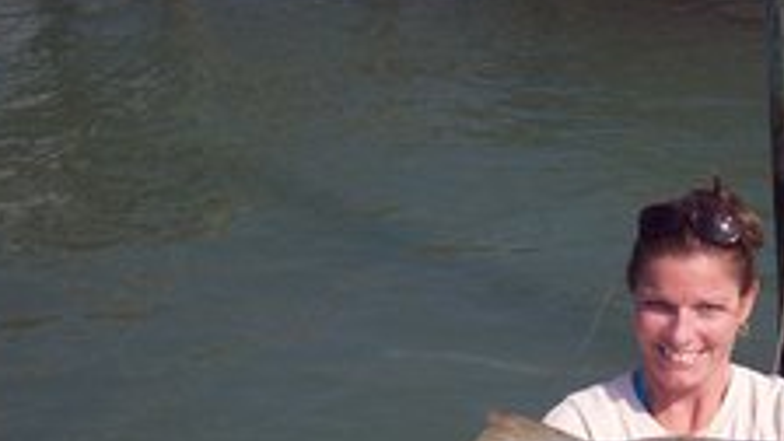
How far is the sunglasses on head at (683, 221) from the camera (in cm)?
260.9
